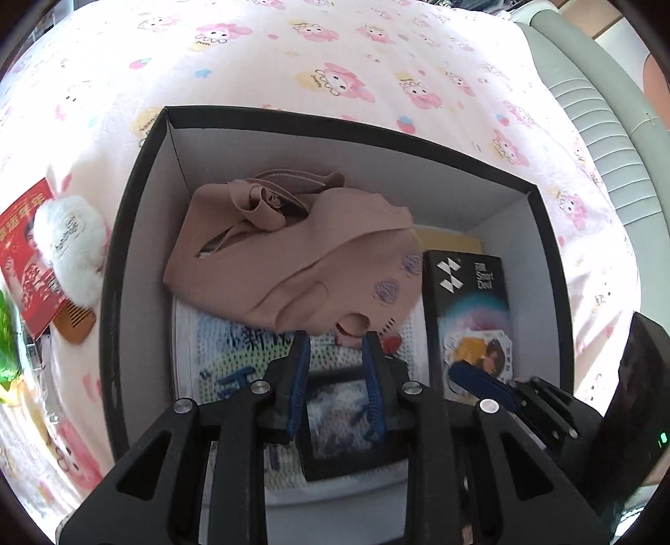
- From this vantage point, how far off is the point at (416,70)? I need it in inches.
= 14.0
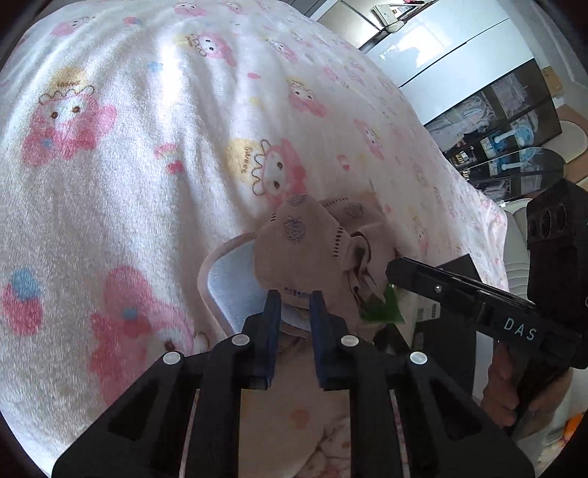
- From this vantage point, how far off is the point at (433,171)? I need it in inches.
= 26.2
